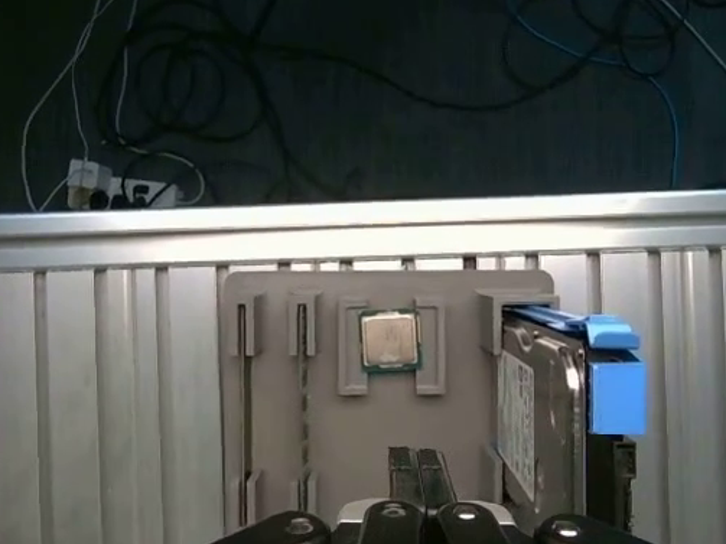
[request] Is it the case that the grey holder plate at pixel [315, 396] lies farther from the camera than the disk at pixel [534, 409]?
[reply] yes
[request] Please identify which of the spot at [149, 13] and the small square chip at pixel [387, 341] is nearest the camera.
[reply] the small square chip at pixel [387, 341]
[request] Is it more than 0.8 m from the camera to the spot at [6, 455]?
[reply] no
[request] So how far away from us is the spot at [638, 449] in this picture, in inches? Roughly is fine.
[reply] 14 in
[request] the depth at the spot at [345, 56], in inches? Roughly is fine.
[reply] 47 in
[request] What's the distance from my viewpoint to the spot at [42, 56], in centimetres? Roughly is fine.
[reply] 124 cm
